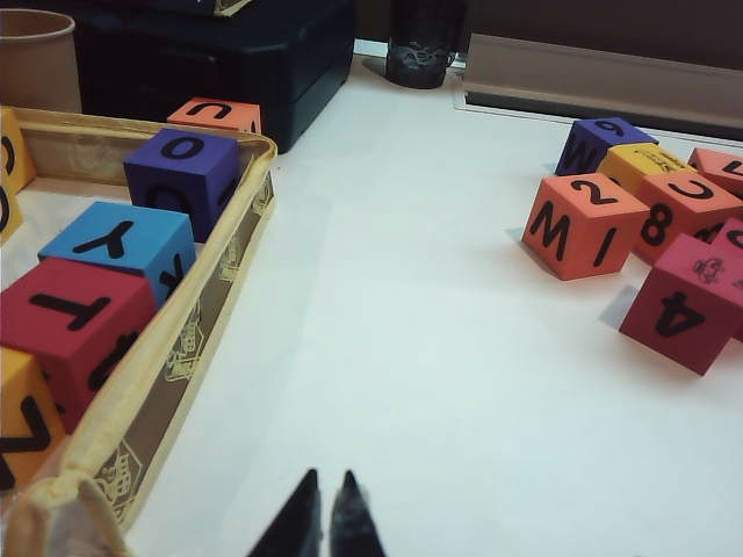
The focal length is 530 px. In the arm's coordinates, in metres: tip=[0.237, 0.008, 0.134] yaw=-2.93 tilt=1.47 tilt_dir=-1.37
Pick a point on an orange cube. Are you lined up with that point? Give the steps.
Orange cube: pixel (579, 228)
Where the gripper would land, going straight down: below the picture
Error right in the picture ≈ 0.137 m
Error up in the picture ≈ 0.236 m
Picture right, in the arm's axes = (cos(yaw), sin(yaw)) = (cos(-2.93), sin(-2.93)) = (-0.978, -0.210)
Picture up, in the arm's axes = (-sin(yaw), cos(yaw)) = (0.210, -0.978)
Move = error right · picture right + error up · picture up = 0.137 · (-0.978, -0.210) + 0.236 · (0.210, -0.978) = (-0.084, -0.260) m
Target = tip + move = (0.237, 0.008) + (-0.084, -0.260) = (0.153, -0.252) m
Length of the move = √((-0.084)² + (-0.260)²) = 0.273 m
Lined up (within 0.02 m)? 0.273 ≥ 0.02, so no
